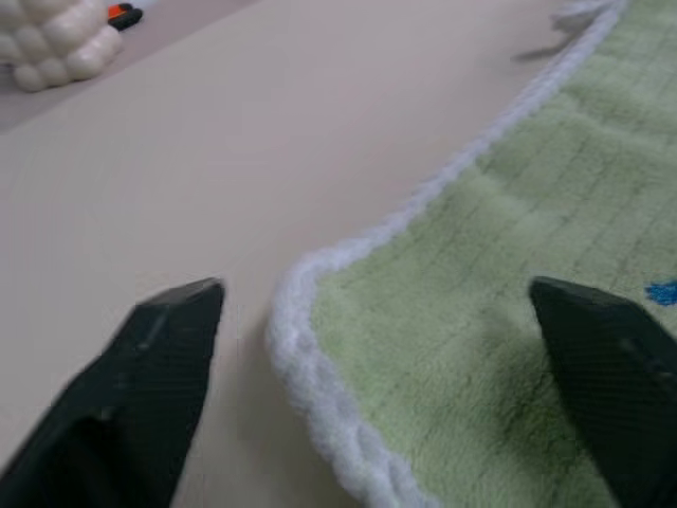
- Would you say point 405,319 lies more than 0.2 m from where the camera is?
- no
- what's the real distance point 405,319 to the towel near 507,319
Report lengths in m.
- approx. 0.025 m
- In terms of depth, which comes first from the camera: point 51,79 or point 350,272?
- point 350,272
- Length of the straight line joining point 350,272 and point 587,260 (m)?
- approx. 0.066 m
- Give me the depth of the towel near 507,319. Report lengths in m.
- approx. 0.104 m
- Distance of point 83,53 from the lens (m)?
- approx. 0.379 m
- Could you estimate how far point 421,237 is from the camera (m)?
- approx. 0.125 m
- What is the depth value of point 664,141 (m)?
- approx. 0.135 m
